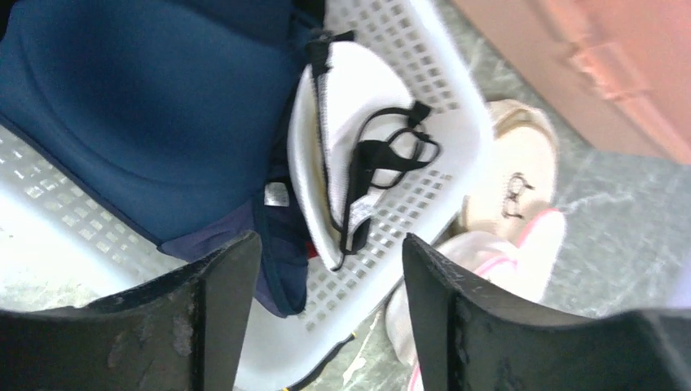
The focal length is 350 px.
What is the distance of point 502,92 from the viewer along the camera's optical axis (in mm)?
417

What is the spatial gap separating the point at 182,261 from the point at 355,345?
0.734ft

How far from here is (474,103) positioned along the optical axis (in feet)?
0.872

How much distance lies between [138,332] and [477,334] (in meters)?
0.062

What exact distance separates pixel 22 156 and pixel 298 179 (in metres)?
0.140

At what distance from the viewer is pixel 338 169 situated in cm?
22.1

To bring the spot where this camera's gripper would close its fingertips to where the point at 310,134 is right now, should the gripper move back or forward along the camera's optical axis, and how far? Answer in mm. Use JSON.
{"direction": "forward", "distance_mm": 56}

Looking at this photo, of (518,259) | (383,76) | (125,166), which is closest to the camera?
(125,166)

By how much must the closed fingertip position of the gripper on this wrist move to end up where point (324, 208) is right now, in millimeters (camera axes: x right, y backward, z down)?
(-6, -72, -10)

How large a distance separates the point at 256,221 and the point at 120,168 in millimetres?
83

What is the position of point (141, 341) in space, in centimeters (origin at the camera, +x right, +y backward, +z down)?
(-3.7, -6.3, 2.6)

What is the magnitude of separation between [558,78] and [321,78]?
312 mm

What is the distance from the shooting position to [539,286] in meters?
0.476

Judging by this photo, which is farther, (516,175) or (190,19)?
(516,175)

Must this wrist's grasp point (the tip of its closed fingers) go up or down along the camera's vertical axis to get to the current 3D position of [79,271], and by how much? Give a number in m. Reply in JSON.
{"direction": "down", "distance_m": 0.019}

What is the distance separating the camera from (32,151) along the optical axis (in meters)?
0.182

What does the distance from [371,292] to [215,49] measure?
7.21 inches

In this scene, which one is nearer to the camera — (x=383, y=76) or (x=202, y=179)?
(x=202, y=179)

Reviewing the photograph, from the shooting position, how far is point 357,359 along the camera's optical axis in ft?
1.240

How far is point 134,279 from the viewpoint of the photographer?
19.1 cm

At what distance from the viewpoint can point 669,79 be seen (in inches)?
12.17

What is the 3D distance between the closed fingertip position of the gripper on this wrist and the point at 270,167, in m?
0.098

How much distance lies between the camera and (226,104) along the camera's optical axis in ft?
0.680

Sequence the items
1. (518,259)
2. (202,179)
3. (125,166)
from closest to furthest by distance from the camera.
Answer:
1. (125,166)
2. (202,179)
3. (518,259)

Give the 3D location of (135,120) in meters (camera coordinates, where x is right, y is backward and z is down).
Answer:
(-0.114, -0.190, -0.042)

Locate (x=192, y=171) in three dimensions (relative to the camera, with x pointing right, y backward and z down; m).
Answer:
(-0.089, -0.205, -0.015)

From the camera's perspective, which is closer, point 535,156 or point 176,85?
point 176,85
